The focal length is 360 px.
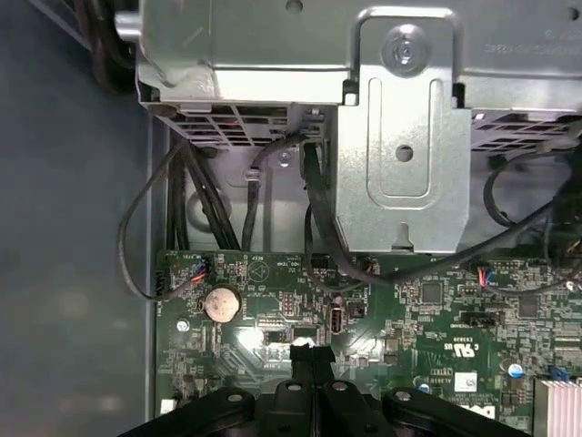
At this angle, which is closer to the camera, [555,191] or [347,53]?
[347,53]

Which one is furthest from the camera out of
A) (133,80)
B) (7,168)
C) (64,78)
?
(133,80)

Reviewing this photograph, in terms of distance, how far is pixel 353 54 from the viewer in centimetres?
13.0

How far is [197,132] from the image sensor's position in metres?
0.182

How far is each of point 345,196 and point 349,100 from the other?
35 millimetres

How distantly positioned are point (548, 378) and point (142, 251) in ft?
0.819

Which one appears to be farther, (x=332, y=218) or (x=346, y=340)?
(x=346, y=340)

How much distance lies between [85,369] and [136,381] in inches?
2.28

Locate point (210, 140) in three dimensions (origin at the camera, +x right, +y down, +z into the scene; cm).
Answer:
(-4.5, -4.6, 20.2)

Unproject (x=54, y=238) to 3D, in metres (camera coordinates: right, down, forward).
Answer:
(-0.083, 0.005, 0.124)

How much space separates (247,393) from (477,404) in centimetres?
17.5

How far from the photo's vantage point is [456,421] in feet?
0.316

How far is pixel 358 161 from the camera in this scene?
0.130m

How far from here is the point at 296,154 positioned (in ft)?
0.730

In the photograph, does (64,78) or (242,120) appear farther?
(242,120)

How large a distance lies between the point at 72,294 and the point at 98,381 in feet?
0.154

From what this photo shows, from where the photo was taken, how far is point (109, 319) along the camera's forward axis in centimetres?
16.5

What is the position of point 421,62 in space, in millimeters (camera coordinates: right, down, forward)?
(47, -58, 129)

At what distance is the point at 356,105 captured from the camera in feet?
0.431

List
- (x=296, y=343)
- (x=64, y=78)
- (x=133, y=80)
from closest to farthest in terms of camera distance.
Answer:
(x=64, y=78) → (x=133, y=80) → (x=296, y=343)

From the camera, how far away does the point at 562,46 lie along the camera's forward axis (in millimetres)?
130

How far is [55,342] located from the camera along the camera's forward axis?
0.126m

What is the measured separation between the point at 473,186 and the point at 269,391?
0.182 m
